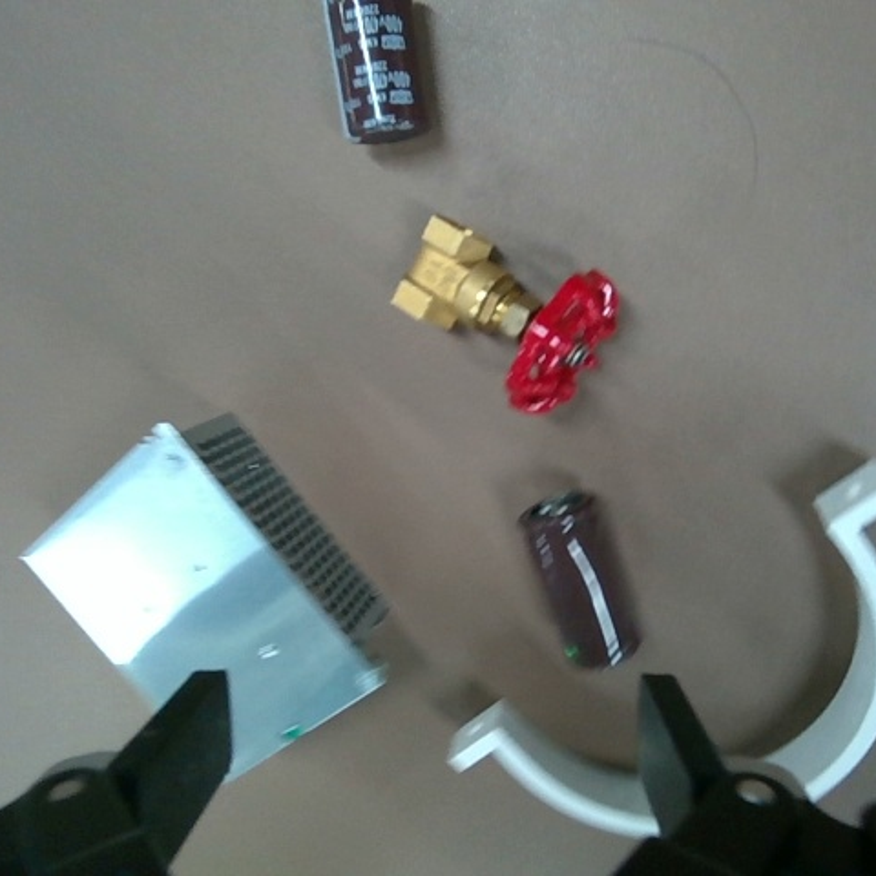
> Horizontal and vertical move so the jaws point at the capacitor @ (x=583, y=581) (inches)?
right 1.9, up 0.1
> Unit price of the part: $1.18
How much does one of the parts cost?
One part costs $1.18.
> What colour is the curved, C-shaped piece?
The curved piece is white.
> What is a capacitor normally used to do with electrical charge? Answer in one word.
Storing
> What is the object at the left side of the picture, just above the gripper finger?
It is a silver metal box with a perforated side, which looks like a power supply.
